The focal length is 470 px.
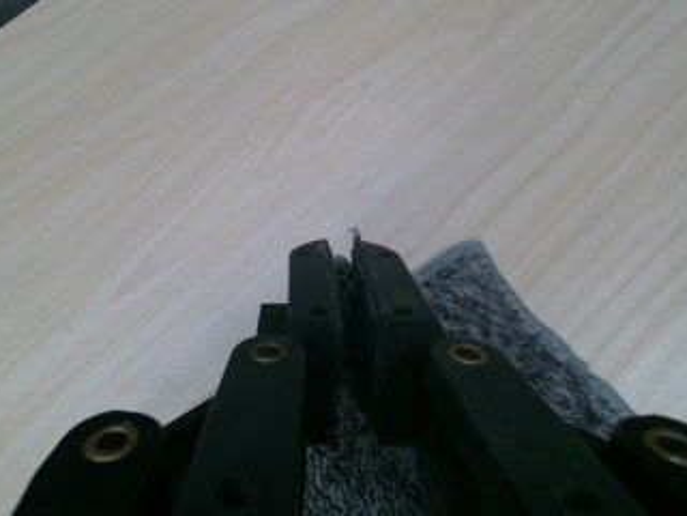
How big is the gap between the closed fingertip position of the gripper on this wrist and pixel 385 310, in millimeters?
32

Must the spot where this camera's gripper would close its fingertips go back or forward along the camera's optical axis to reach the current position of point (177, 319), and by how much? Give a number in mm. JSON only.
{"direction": "forward", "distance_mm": 56}

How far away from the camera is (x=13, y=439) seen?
6.17 inches

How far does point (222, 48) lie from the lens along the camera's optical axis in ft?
0.704

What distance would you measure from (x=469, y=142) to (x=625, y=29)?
0.086 metres

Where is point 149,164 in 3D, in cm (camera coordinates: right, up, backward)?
(-8.4, 4.0, -19.4)

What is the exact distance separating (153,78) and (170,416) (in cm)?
15.2

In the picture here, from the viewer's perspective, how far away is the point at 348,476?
0.139 m

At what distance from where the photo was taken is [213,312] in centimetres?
17.0

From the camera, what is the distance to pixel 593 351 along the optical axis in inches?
6.30

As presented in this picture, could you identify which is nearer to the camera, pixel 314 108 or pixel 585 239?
pixel 585 239

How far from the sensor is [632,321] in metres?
0.163

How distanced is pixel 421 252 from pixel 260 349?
109mm

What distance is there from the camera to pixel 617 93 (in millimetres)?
194

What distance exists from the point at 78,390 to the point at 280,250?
90mm

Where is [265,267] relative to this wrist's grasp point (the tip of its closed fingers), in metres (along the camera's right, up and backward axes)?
(-0.029, 0.004, -0.062)

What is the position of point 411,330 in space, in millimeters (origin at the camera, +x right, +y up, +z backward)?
(11, -12, -81)

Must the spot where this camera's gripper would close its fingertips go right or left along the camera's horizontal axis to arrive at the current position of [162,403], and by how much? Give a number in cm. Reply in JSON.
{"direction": "left", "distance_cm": 6.3}

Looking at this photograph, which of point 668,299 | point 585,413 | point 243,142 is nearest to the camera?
point 585,413

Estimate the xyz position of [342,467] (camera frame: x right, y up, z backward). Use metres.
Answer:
(-0.001, -0.063, -0.140)

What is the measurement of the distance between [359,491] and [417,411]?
0.225 ft

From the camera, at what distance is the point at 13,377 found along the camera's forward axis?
0.164 metres

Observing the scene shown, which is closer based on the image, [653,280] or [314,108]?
[653,280]

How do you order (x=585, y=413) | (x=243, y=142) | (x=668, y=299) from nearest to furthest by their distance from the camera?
(x=585, y=413) → (x=668, y=299) → (x=243, y=142)

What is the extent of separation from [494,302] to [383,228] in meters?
0.047

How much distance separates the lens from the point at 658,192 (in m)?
0.178

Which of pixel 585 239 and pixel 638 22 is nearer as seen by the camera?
pixel 585 239
